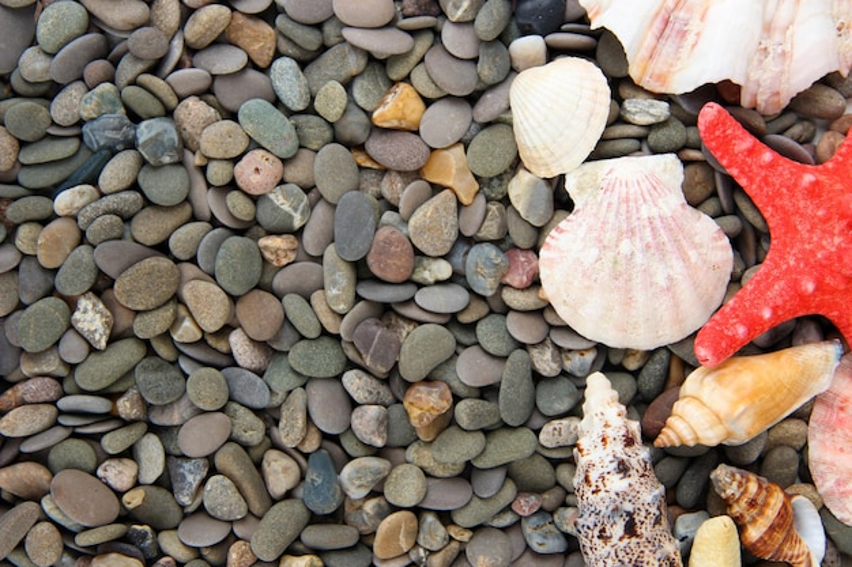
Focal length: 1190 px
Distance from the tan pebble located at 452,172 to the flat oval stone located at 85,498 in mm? 164 mm
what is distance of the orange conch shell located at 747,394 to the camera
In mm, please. 383 mm
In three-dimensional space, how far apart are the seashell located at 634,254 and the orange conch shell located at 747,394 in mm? 58 mm
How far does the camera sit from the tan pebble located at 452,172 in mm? 402 mm
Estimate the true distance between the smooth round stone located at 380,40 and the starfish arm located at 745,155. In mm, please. 124 mm
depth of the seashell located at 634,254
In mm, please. 389 mm
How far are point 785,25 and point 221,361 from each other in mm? 217 mm
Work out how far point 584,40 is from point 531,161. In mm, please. 43 mm
